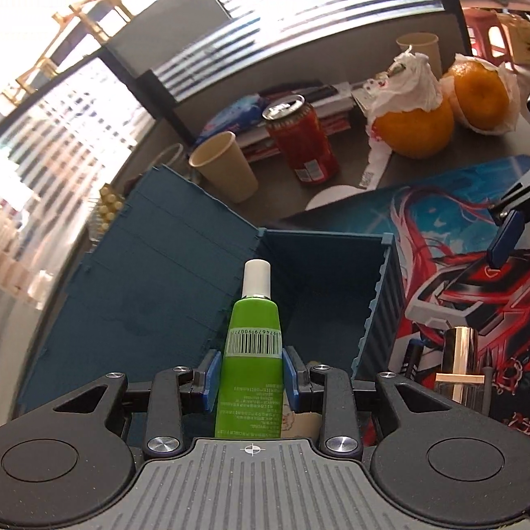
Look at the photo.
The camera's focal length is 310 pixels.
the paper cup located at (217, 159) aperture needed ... 6.2 cm
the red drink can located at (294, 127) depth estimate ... 31.3 cm
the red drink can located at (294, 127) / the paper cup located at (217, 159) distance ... 11.8 cm
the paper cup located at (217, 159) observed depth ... 38.2 cm
